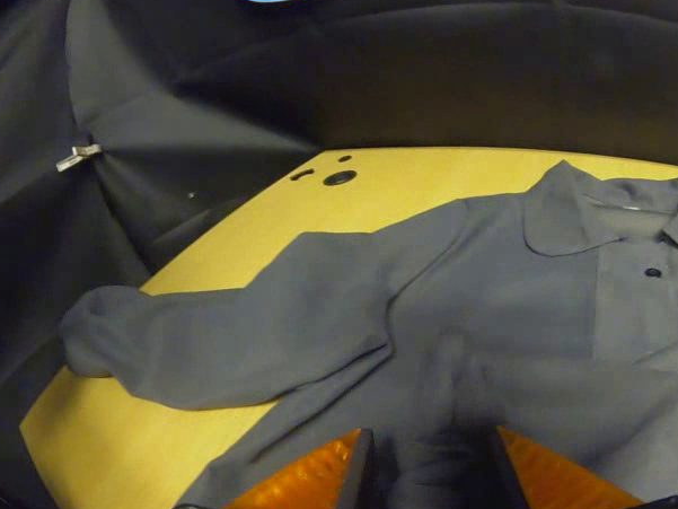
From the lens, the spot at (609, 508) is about 51 mm away.
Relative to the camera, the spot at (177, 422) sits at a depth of 250 mm.
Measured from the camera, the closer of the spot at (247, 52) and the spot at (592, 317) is the spot at (592, 317).
